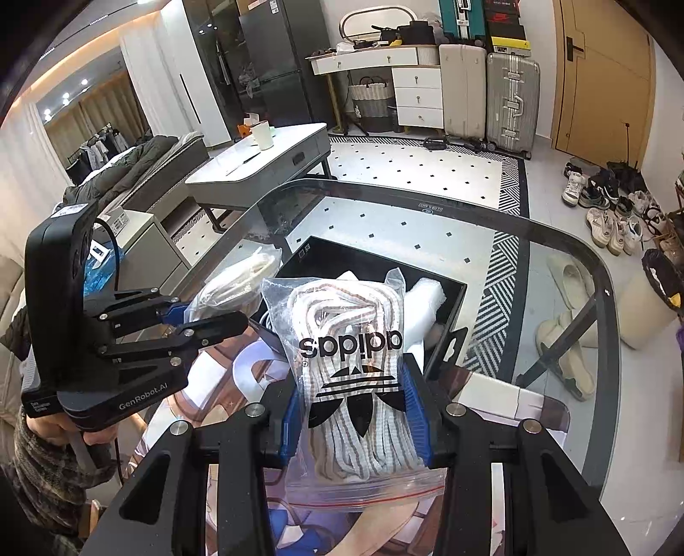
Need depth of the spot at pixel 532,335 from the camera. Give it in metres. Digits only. 0.669
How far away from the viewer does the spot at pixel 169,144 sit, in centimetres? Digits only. 126.5
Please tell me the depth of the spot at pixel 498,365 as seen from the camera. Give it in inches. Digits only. 25.4
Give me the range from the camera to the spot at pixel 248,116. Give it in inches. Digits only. 81.9
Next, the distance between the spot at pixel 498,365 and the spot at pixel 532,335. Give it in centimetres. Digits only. 16.5
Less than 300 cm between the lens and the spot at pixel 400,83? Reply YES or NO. YES
